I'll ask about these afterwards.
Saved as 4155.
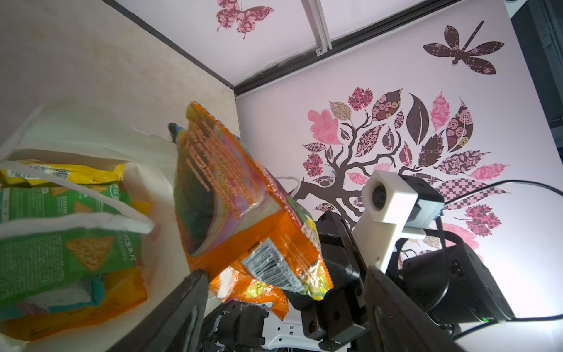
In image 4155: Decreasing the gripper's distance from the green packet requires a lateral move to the left.
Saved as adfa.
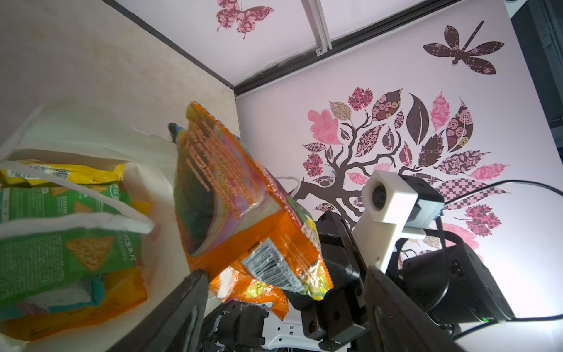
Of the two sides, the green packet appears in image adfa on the left.
